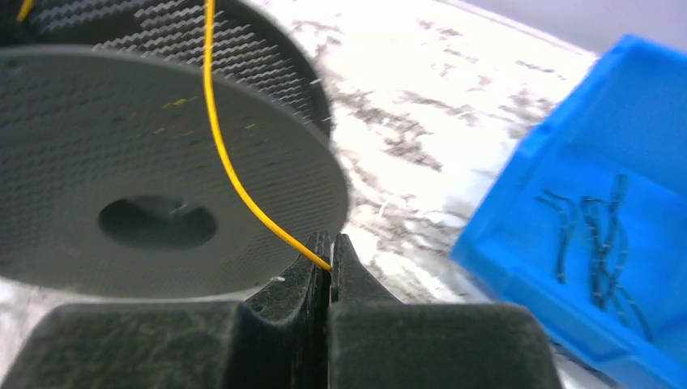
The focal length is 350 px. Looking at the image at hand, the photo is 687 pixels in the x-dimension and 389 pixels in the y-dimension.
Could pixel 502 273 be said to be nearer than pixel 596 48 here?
Yes

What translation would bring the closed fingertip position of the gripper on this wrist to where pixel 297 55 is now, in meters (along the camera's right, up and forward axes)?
(-0.019, 0.091, 0.030)

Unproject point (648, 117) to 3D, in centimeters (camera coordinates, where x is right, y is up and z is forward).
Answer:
(27.1, 7.0, 31.0)

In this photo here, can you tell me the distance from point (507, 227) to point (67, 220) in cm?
30.0

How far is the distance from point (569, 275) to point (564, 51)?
1.232 feet

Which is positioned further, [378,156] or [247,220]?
[378,156]

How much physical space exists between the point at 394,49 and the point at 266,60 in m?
0.361

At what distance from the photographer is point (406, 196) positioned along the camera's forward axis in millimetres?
325

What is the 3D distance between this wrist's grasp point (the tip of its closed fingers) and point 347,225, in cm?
15.6

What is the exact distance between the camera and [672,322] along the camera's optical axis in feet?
0.783

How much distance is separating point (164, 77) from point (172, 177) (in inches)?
1.84

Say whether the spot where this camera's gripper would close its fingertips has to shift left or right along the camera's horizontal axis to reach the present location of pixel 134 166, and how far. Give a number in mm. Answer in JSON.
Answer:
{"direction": "left", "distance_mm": 77}

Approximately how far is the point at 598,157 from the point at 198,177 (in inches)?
14.95

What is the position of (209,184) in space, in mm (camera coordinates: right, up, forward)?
(-59, 5, 151)

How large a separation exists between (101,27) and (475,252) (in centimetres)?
23.5

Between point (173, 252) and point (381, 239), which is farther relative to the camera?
point (381, 239)

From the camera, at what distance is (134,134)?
0.125 m

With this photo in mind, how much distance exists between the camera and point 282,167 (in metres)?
0.152

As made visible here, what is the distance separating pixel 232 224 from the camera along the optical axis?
0.175m

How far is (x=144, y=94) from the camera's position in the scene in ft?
0.374

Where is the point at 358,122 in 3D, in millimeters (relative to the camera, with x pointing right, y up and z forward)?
(14, 81, 388)

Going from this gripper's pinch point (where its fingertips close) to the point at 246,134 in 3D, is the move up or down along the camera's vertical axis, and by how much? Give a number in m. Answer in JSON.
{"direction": "up", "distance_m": 0.043}

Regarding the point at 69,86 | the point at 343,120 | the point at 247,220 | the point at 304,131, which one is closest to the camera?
the point at 69,86

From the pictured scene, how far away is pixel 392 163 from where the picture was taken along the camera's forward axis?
35.1 cm

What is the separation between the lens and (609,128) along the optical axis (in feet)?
1.097

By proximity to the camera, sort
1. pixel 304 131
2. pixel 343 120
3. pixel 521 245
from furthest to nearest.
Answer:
1. pixel 343 120
2. pixel 521 245
3. pixel 304 131

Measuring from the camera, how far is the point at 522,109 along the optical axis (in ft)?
1.345
